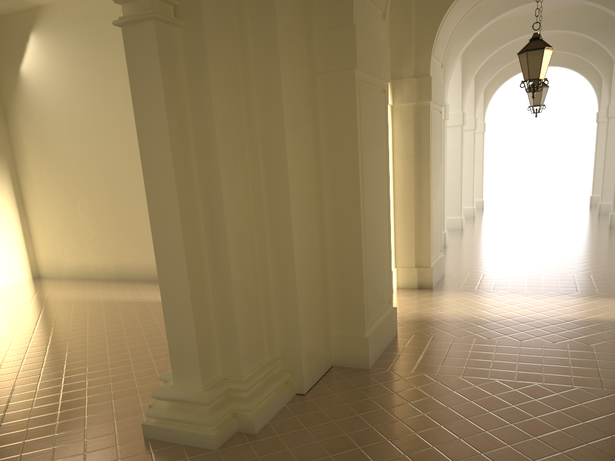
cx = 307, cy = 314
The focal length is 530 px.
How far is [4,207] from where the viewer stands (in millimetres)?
14106

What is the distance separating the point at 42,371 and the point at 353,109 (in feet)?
18.1

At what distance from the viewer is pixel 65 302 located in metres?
11.7

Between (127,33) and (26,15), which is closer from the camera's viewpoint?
(127,33)

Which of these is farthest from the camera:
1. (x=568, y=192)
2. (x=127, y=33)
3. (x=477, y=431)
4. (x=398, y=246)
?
(x=568, y=192)

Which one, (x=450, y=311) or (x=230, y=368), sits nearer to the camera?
(x=230, y=368)

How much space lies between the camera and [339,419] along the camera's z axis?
548 cm

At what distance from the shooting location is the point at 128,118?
12.5 metres

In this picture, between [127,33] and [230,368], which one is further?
[230,368]

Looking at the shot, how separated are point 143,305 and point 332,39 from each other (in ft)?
22.7

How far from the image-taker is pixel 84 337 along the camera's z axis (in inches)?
354

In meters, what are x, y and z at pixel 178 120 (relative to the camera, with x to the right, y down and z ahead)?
(-1.15, -1.73, 4.69)

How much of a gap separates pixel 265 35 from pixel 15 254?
12095 millimetres

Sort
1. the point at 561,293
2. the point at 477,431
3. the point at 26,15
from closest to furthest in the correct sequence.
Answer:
the point at 477,431, the point at 561,293, the point at 26,15

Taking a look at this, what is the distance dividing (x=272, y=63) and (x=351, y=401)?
362 centimetres

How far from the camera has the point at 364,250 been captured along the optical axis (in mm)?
6473

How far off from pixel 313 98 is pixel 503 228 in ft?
47.1

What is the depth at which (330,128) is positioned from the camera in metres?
6.15

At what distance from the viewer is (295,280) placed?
5.75m

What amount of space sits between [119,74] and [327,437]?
428 inches

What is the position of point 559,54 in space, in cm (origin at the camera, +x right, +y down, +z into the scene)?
(1090, -1126, 2275)

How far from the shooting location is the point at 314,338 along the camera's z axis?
6.31m

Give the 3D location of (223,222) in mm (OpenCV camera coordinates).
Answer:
(-801, -874, 5026)
